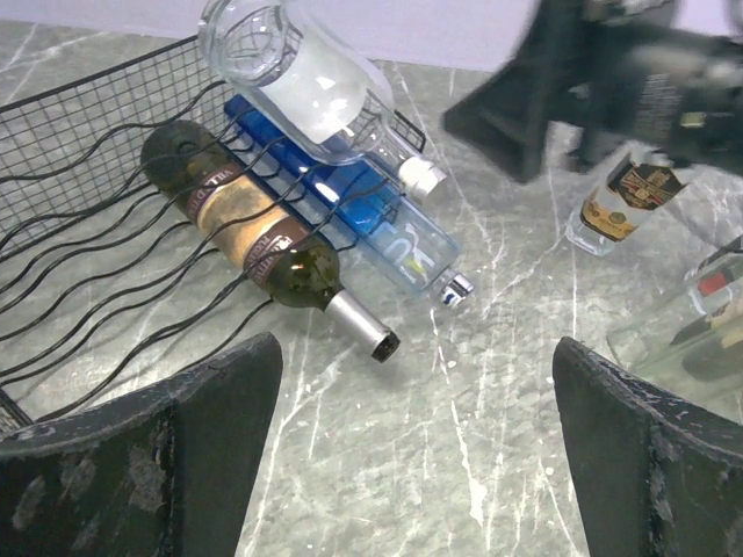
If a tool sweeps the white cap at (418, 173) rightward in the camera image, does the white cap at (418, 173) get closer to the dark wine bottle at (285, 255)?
No.

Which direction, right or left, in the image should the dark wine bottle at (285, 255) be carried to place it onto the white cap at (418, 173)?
Right.

